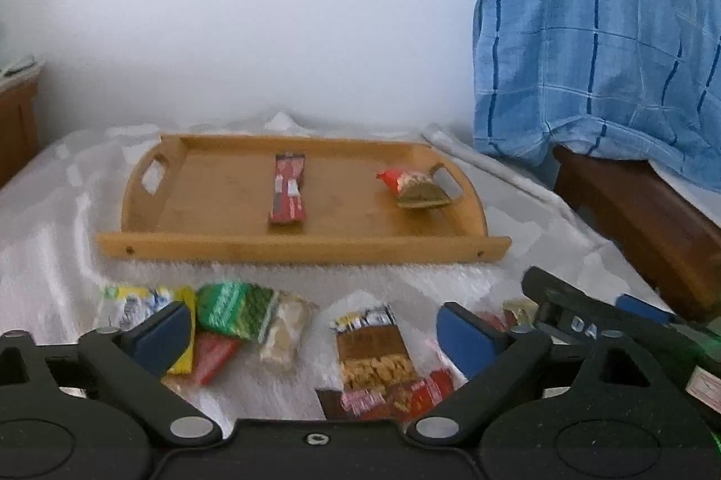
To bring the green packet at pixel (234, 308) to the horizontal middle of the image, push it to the right.
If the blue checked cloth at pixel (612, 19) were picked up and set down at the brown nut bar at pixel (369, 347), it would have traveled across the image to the left.
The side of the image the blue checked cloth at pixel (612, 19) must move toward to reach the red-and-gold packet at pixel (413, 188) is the left.
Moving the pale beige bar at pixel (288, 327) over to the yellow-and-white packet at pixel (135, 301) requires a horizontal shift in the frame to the left.
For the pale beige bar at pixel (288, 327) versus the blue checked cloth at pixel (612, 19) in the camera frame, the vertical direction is down.
